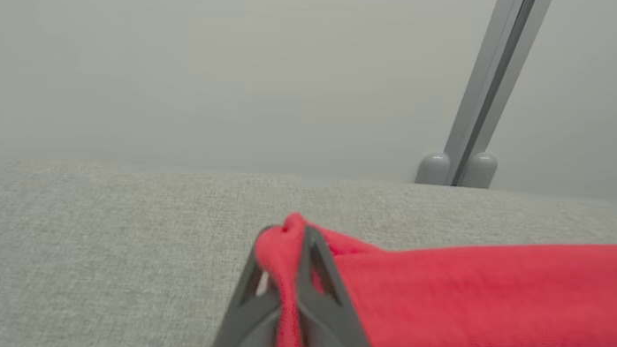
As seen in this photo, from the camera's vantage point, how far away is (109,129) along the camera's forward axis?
557mm

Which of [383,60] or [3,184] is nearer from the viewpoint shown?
[3,184]

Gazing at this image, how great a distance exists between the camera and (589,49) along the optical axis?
520mm

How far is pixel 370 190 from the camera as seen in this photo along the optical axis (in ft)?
0.89

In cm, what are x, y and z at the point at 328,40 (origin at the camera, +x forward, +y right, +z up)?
(50.0, 2.3, 15.0)

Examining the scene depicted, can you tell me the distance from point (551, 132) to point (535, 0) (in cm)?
17.6

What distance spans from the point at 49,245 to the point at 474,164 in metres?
0.53

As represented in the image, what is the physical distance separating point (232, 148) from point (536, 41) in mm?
388

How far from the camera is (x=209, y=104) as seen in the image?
1.770 feet

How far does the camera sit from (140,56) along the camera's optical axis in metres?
0.51

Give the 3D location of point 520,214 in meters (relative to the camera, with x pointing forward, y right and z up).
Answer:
(0.269, 0.132, -0.025)

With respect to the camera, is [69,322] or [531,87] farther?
[531,87]

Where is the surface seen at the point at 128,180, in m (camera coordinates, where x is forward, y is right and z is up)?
(0.254, -0.106, -0.004)

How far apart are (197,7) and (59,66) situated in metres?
0.19

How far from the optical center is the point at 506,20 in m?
0.50

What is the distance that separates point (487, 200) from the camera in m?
0.28

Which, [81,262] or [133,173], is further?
[133,173]

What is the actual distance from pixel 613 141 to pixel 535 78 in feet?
0.52

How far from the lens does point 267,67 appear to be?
51.6 centimetres

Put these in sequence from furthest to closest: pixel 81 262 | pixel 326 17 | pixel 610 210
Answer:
pixel 326 17 → pixel 610 210 → pixel 81 262

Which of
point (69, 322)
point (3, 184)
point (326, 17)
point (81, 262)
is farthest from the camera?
point (326, 17)

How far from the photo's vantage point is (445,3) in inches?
18.94

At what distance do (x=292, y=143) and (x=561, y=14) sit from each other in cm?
34.3
